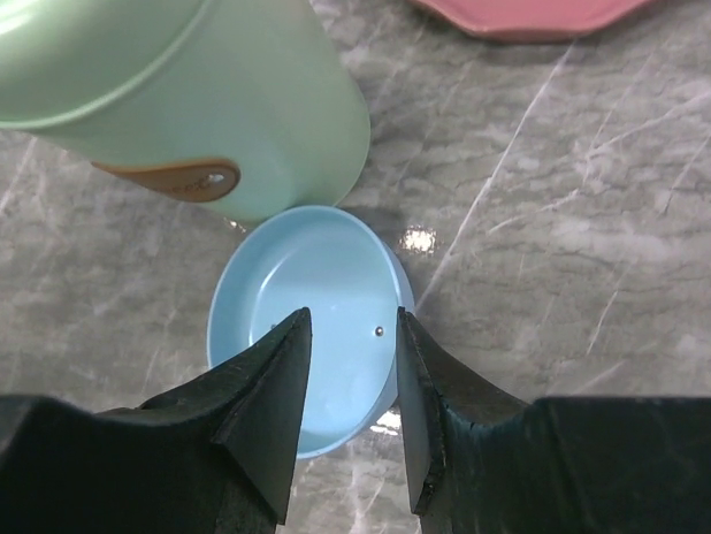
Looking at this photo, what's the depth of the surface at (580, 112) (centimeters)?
21.5
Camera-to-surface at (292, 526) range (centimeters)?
22.8
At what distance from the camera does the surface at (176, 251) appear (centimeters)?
27.0
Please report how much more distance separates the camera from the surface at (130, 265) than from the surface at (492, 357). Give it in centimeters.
6.6
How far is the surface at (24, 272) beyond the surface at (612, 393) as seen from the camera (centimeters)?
10.6
